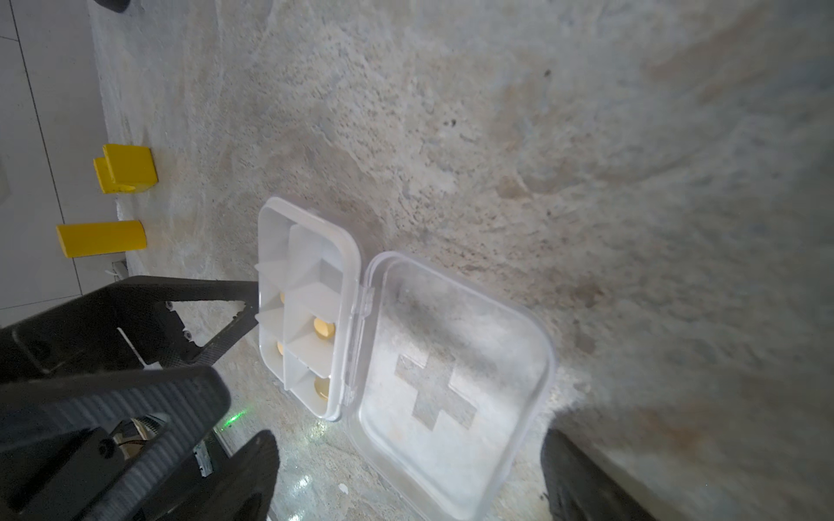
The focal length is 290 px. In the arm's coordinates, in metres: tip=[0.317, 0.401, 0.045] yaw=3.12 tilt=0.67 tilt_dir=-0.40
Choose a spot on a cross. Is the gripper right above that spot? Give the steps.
Cross: pixel (436, 393)
Going straight down, the gripper lands at: (449, 396)
Offset right in the picture ~ -0.006 m
Offset up in the picture ~ -0.001 m
Picture right, in the arm's axes = (cos(yaw), sin(yaw)) = (cos(3.12), sin(3.12)) = (-1.000, 0.022)
Picture up, in the arm's axes = (-sin(yaw), cos(yaw)) = (-0.022, -1.000)
Move = offset right * picture right + offset up * picture up = -0.006 * (-1.000, 0.022) + (-0.001) * (-0.022, -1.000) = (0.006, 0.001) m
New position = tip + move = (0.317, 0.401) + (0.006, 0.001) = (0.323, 0.402) m
Length of the move = sqrt(0.006**2 + 0.001**2) = 0.006 m
Lined up (within 0.02 m)? 0.006 < 0.02, so yes
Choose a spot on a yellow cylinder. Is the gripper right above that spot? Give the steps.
Yellow cylinder: pixel (102, 238)
Going straight down, the gripper lands at: (449, 396)
Offset right in the picture ~ -0.380 m
Offset up in the picture ~ 0.037 m
Picture right, in the arm's axes = (cos(yaw), sin(yaw)) = (cos(3.12), sin(3.12)) = (-1.000, 0.022)
Picture up, in the arm's axes = (-sin(yaw), cos(yaw)) = (-0.022, -1.000)
Move = offset right * picture right + offset up * picture up = -0.380 * (-1.000, 0.022) + 0.037 * (-0.022, -1.000) = (0.379, -0.045) m
New position = tip + move = (0.317, 0.401) + (0.379, -0.045) = (0.696, 0.356) m
Length of the move = sqrt(0.379**2 + (-0.045)**2) = 0.382 m
Lined up (within 0.02 m)? 0.382 >= 0.02, so no
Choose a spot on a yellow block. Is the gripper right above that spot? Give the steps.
Yellow block: pixel (127, 169)
Going straight down, the gripper lands at: (449, 396)
Offset right in the picture ~ -0.301 m
Offset up in the picture ~ 0.096 m
Picture right, in the arm's axes = (cos(yaw), sin(yaw)) = (cos(3.12), sin(3.12)) = (-1.000, 0.022)
Picture up, in the arm's axes = (-sin(yaw), cos(yaw)) = (-0.022, -1.000)
Move = offset right * picture right + offset up * picture up = -0.301 * (-1.000, 0.022) + 0.096 * (-0.022, -1.000) = (0.299, -0.103) m
New position = tip + move = (0.317, 0.401) + (0.299, -0.103) = (0.616, 0.298) m
Length of the move = sqrt(0.299**2 + (-0.103)**2) = 0.316 m
Lined up (within 0.02 m)? 0.316 >= 0.02, so no
